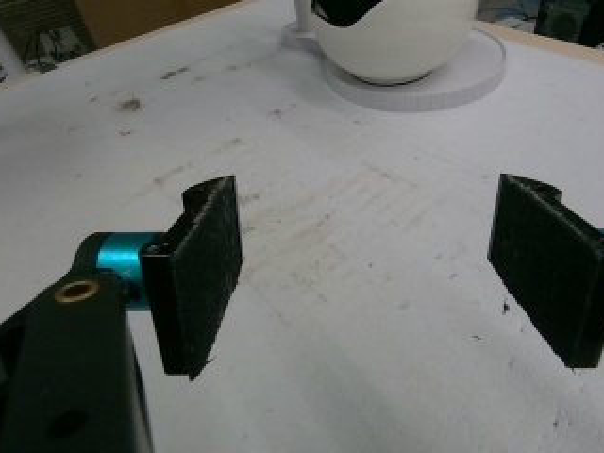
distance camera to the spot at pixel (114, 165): 34.3 centimetres
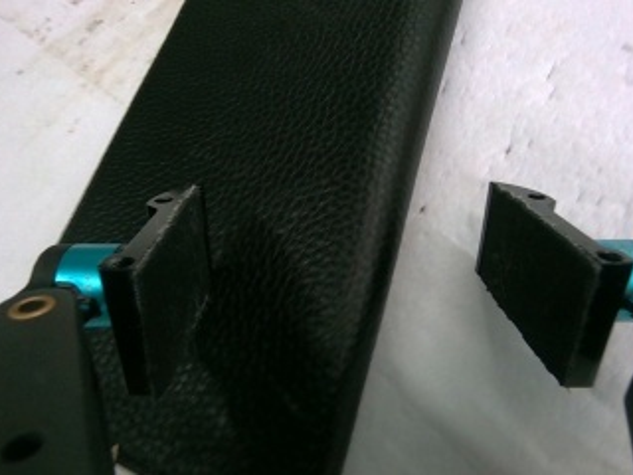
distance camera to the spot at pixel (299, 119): 11.1 centimetres
